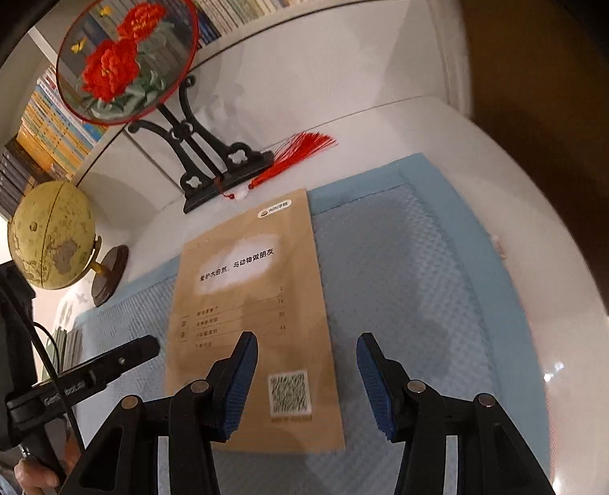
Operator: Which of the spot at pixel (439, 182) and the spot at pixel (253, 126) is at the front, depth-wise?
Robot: spot at pixel (439, 182)
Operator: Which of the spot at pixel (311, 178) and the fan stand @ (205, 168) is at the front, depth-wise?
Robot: spot at pixel (311, 178)
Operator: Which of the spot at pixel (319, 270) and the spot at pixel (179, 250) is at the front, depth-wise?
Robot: spot at pixel (319, 270)
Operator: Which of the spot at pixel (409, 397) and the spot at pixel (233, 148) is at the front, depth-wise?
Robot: spot at pixel (409, 397)
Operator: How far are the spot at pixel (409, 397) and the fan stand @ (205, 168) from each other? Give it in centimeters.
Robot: 36.7
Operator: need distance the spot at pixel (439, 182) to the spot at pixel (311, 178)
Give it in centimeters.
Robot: 14.7
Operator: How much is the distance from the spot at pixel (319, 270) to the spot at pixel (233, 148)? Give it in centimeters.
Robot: 22.5
